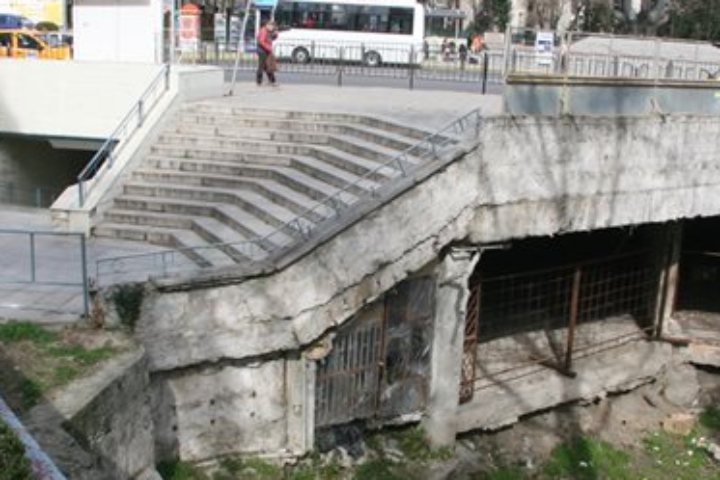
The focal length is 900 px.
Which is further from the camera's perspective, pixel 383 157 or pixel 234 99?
pixel 234 99

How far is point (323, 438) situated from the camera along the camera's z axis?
1055 cm

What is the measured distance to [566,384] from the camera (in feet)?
43.0

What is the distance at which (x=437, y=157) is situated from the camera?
10759 millimetres

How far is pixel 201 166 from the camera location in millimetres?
13935

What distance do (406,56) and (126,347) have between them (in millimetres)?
26692

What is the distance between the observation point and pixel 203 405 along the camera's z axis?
31.7 feet

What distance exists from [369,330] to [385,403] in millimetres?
1003

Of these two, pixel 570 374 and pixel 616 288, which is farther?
pixel 616 288

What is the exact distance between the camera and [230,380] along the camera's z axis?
32.1 ft

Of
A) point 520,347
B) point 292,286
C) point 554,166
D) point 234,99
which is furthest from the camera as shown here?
point 234,99

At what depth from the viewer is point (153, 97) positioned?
15.6 m

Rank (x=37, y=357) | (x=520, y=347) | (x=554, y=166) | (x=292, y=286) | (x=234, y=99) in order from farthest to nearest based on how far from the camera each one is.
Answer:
(x=234, y=99)
(x=520, y=347)
(x=554, y=166)
(x=292, y=286)
(x=37, y=357)

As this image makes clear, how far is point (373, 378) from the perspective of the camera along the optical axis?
11.0 metres

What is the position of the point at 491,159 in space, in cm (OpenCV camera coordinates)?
(160, -98, 1105)

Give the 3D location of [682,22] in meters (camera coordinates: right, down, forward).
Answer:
(16.38, -11.07, 46.40)

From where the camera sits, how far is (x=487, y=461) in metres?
11.7

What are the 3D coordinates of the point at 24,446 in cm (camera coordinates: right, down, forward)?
(-176, 108, 469)

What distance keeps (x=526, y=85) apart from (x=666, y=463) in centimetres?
546

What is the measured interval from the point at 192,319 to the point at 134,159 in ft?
18.4

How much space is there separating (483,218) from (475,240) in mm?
279

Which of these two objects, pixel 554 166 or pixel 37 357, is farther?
pixel 554 166

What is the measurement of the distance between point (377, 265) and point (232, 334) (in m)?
1.87
